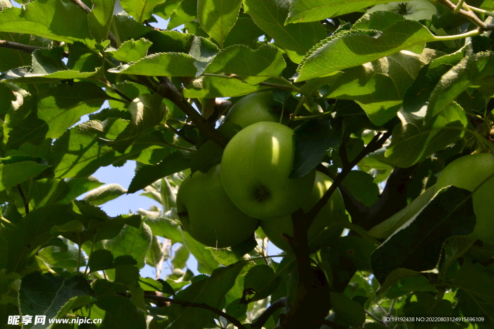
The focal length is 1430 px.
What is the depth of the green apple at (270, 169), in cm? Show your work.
Opposite edges: (267, 121), (267, 219)
Actual size ~ 6.9 cm
Size in pixels = 219 - 121 = 98 px
Depth = focal length * actual size / size in pixels = 1430 * 6.9 / 98 = 100.7 cm
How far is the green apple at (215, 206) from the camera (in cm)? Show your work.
Opposite edges: (187, 177), (234, 245)
Actual size ~ 6.2 cm
Size in pixels = sqrt((234 - 187)**2 + (245 - 177)**2) = 83 px
Depth = focal length * actual size / size in pixels = 1430 * 6.2 / 83 = 106.8 cm
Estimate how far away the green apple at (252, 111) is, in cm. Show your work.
Opposite edges: (224, 118), (280, 109)
Actual size ~ 4.3 cm
Size in pixels = sqrt((280 - 224)**2 + (118 - 109)**2) = 57 px
Depth = focal length * actual size / size in pixels = 1430 * 4.3 / 57 = 107.9 cm
